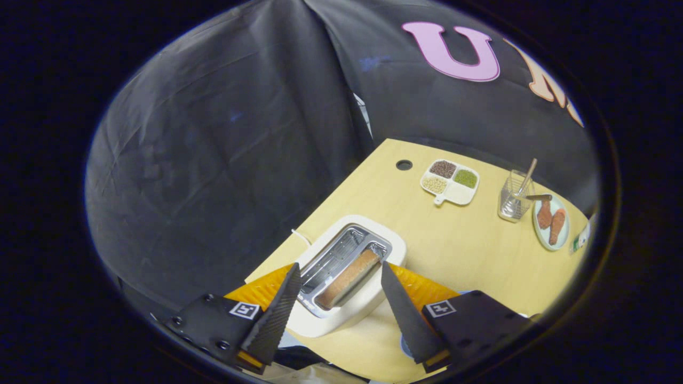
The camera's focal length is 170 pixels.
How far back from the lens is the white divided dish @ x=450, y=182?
About 43.2 centimetres.
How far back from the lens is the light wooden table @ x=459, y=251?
About 31.8 centimetres.
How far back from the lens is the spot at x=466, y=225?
About 35.1 centimetres.
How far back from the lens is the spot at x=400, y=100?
About 55.3 centimetres.
